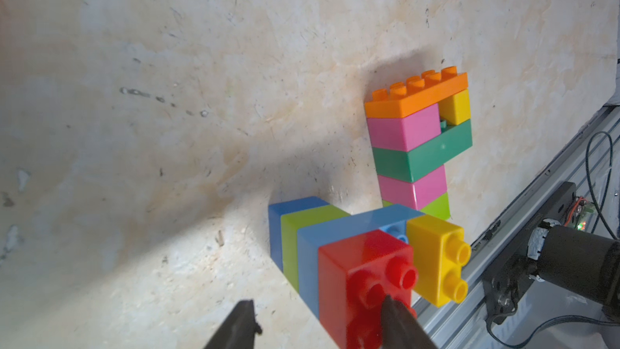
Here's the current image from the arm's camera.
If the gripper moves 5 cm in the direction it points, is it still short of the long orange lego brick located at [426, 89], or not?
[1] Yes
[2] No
1
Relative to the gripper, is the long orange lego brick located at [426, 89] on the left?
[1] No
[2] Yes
1
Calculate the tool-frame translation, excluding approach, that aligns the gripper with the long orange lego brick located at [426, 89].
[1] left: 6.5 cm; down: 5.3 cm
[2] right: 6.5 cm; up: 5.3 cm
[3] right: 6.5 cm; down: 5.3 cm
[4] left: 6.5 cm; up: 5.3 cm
2
